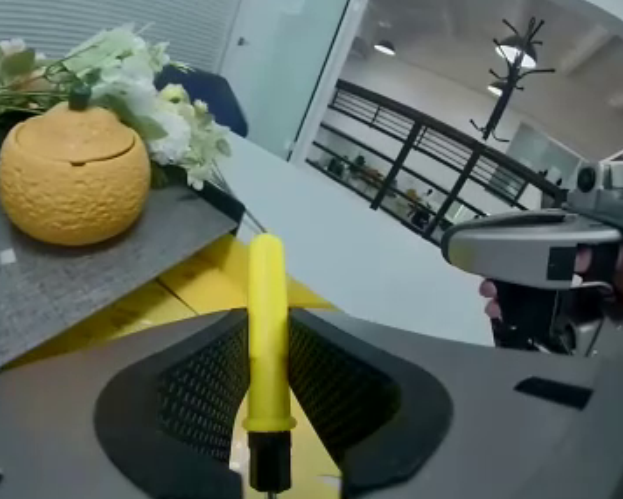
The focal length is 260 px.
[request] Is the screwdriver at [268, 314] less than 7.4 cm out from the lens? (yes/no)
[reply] no
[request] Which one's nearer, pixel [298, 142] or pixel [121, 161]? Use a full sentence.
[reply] The nearer to the camera, of pixel [298, 142] and pixel [121, 161], is pixel [121, 161].
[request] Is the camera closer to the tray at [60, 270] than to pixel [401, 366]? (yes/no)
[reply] no
